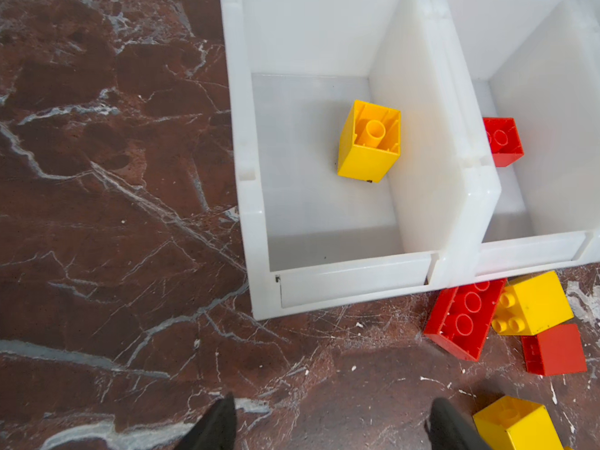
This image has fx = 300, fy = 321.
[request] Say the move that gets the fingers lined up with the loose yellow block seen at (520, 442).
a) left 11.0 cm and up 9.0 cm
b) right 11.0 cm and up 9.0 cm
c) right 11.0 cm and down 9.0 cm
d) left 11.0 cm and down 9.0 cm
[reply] c) right 11.0 cm and down 9.0 cm
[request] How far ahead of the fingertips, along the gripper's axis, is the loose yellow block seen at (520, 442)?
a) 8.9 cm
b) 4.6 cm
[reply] b) 4.6 cm
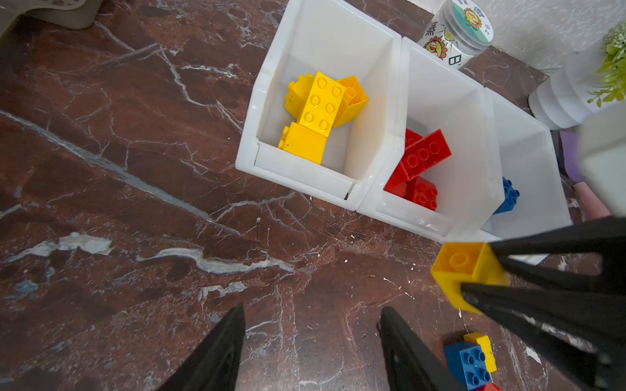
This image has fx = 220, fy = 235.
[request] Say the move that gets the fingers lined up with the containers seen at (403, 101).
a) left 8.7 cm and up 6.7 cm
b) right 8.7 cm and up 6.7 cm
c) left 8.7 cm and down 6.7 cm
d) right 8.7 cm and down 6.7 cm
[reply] b) right 8.7 cm and up 6.7 cm
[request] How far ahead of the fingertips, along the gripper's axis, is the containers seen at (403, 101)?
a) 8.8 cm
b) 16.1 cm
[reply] b) 16.1 cm
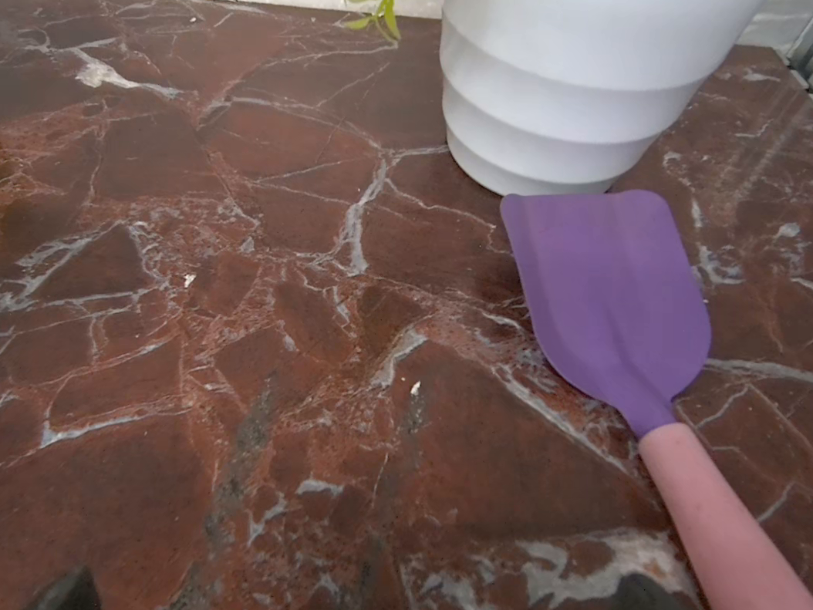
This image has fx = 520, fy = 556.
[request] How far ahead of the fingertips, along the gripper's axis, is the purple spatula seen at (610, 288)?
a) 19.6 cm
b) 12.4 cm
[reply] b) 12.4 cm
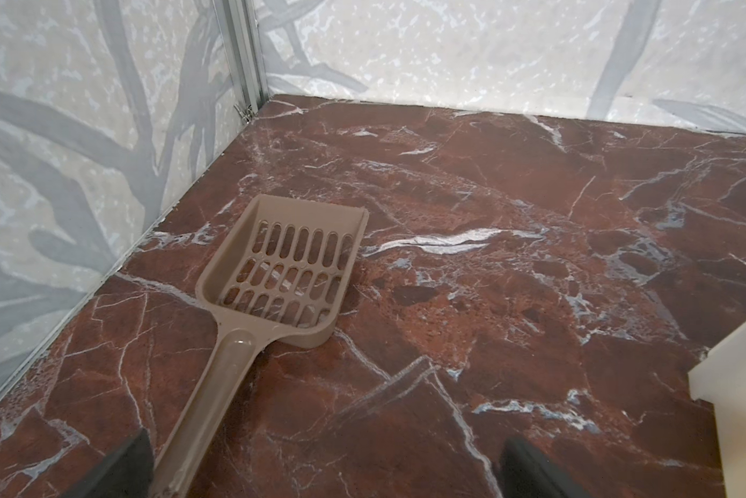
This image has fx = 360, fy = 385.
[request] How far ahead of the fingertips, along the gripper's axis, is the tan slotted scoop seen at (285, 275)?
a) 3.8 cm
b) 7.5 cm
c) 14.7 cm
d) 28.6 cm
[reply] c) 14.7 cm
